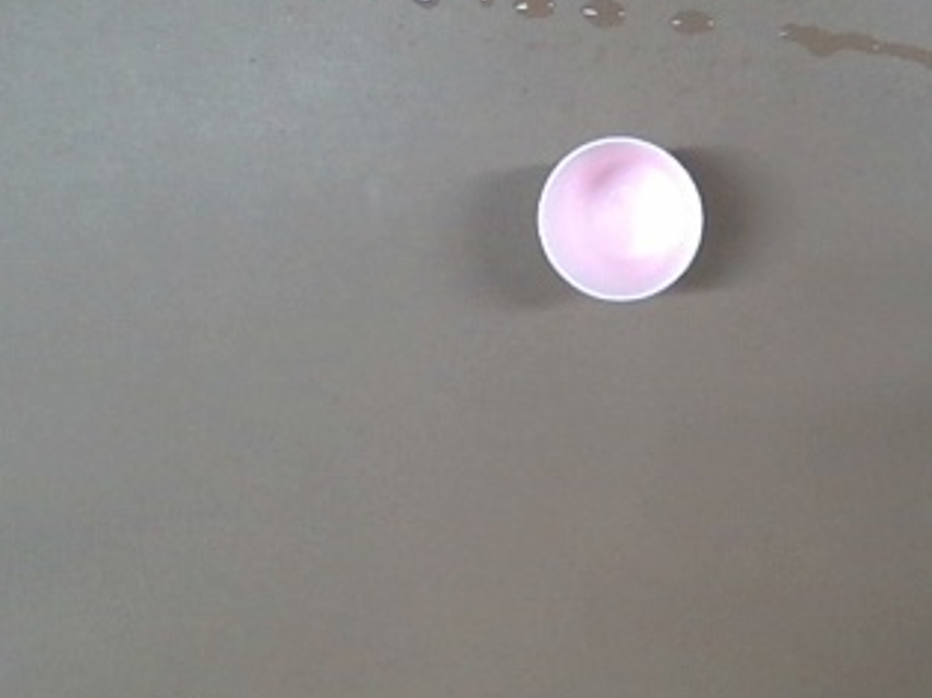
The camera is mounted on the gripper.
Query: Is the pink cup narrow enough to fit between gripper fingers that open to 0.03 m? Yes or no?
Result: no
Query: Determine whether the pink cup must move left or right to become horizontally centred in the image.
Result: left
